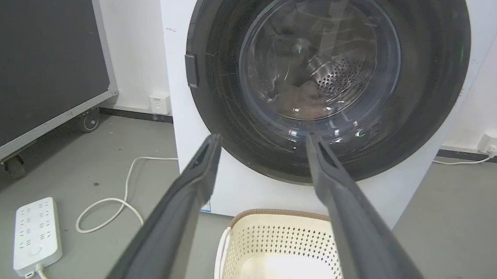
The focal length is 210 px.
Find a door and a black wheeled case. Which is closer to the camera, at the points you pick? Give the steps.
Door: at (424, 61), depth ≈ 35.4 cm
Black wheeled case: at (39, 53), depth ≈ 70.3 cm
Compare the depths: 35.4 < 70.3
Closer: door
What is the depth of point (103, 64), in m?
1.000
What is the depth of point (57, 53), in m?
0.769
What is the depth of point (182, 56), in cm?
42.6
